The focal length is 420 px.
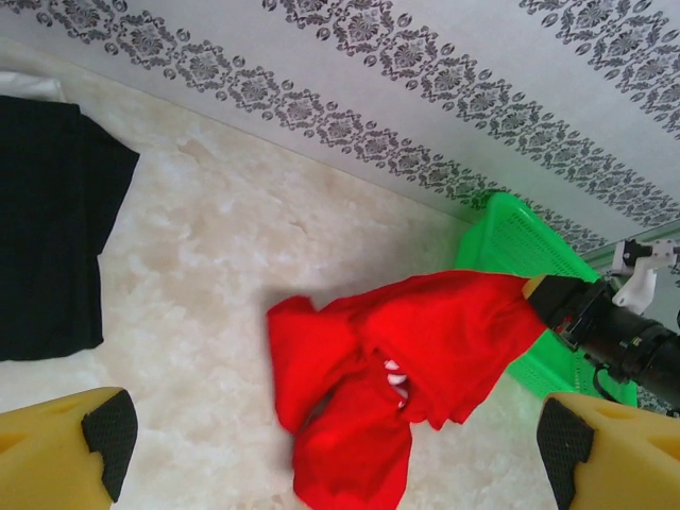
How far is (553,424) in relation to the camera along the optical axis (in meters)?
0.09

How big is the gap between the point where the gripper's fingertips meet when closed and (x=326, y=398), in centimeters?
38.1

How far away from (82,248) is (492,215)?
53.4 centimetres

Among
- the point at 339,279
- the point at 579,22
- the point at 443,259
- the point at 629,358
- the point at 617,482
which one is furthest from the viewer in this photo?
the point at 443,259

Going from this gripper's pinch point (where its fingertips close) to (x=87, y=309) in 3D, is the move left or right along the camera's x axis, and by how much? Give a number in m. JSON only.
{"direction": "left", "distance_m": 0.207}

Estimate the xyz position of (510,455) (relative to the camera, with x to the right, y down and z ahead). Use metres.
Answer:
(0.257, 0.285, 0.600)

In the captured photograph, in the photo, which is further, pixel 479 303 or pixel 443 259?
pixel 443 259

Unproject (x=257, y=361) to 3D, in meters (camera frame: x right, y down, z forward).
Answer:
(-0.080, 0.109, 0.443)

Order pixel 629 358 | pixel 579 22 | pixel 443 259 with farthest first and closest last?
pixel 443 259 > pixel 579 22 > pixel 629 358

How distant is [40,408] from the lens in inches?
3.13

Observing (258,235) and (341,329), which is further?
(258,235)

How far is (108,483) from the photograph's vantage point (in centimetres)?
8.5

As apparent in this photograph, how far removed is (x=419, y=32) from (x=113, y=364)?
0.43 meters

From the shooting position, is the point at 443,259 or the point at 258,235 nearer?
the point at 258,235

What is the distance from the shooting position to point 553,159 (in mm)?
598

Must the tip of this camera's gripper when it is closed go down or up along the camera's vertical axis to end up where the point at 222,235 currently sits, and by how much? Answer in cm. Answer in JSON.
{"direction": "up", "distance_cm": 6.1}

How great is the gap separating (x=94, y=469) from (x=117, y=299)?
0.35 m

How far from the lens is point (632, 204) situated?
0.70 metres

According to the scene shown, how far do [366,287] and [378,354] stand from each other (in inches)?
5.27

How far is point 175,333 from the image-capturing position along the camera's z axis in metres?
0.41

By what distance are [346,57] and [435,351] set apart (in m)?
0.33

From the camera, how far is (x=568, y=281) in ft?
1.40

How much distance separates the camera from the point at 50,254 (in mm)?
330

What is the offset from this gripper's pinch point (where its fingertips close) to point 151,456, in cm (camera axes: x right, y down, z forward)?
(-15.9, 13.8, 26.6)

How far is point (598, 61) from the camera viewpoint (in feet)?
1.47

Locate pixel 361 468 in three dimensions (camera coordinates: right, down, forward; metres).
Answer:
(0.029, 0.212, 0.421)

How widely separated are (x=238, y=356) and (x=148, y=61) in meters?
0.33
